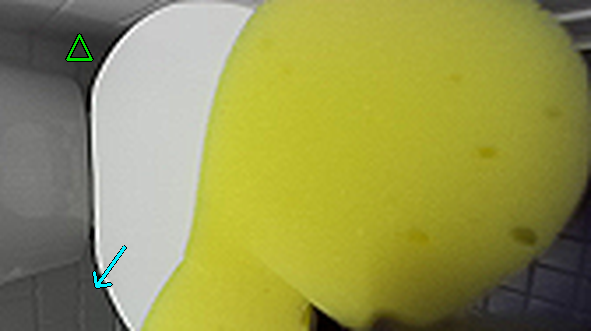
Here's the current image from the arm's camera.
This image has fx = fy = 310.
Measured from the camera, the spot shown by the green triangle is sixty-two centimetres away.
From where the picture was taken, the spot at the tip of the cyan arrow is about seventy-seven centimetres away.
